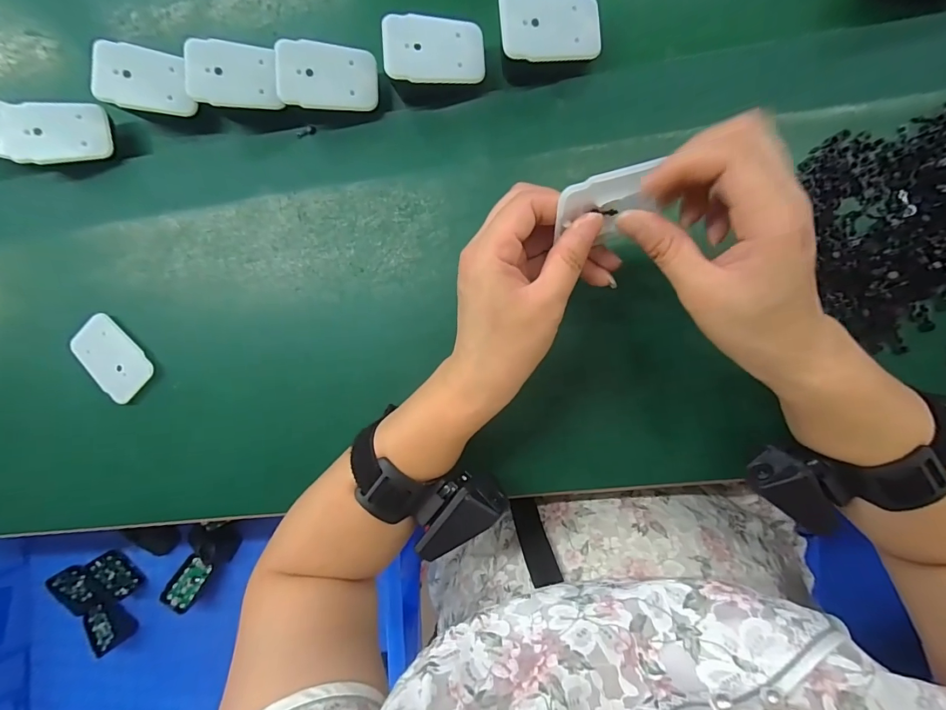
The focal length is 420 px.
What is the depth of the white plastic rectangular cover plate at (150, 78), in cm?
31.3
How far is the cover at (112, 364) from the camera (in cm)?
34.1
